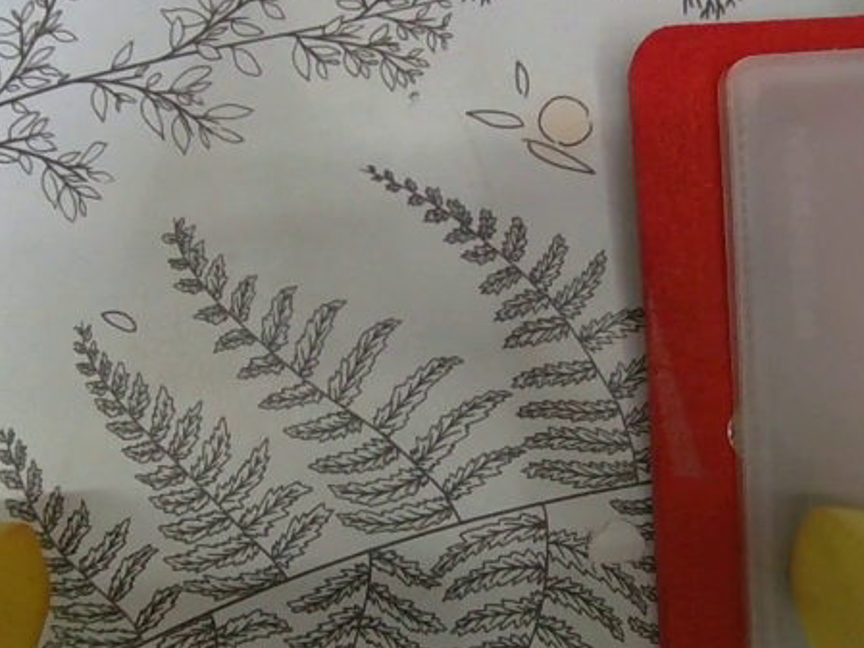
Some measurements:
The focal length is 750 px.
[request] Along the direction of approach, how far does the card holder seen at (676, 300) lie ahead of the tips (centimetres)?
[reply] Around 1.8 centimetres.
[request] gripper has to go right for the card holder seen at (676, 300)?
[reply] Yes.
